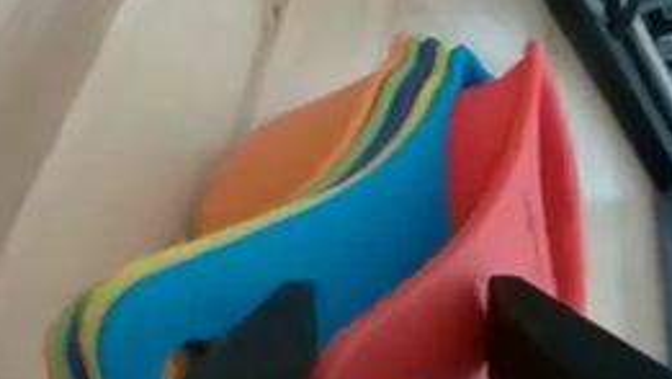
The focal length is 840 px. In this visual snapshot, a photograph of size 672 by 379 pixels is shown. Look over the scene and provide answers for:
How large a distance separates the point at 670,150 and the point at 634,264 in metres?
0.108

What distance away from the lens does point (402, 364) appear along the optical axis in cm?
9.5

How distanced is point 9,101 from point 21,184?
0.64 inches

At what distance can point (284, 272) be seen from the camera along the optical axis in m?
0.114

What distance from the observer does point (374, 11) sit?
298 millimetres

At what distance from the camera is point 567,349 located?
8.4 centimetres

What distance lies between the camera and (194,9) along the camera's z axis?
0.699 feet

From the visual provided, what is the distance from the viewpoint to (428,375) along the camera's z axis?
0.099 meters

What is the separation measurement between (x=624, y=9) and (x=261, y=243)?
0.426m

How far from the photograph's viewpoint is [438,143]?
132mm

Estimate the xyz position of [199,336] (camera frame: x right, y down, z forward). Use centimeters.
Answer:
(-1.8, 1.9, 10.8)

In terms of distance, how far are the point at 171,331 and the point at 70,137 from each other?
0.248 feet

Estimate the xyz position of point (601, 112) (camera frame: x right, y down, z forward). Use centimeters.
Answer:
(16.1, -4.8, 51.4)

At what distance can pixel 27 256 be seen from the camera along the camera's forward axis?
0.500 feet

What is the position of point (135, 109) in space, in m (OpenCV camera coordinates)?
(-0.045, -0.018, 0.186)

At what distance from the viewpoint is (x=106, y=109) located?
17.8 centimetres
